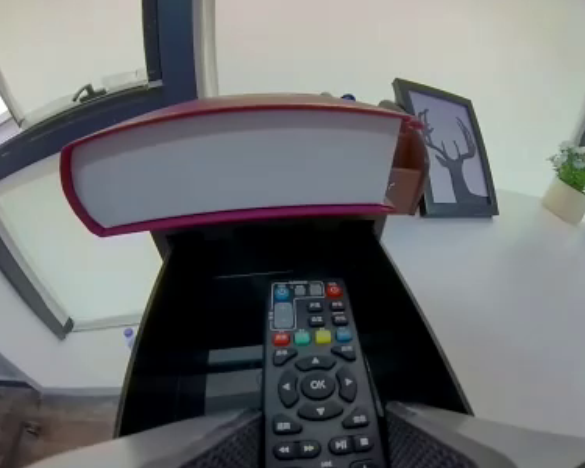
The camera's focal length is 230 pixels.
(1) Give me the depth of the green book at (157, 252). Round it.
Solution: This image doesn't seem to have a green book in it.
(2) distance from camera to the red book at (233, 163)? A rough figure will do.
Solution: about 111 mm
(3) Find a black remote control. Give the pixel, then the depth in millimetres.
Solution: (322, 443), 66 mm
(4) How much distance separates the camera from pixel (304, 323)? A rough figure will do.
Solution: about 108 mm
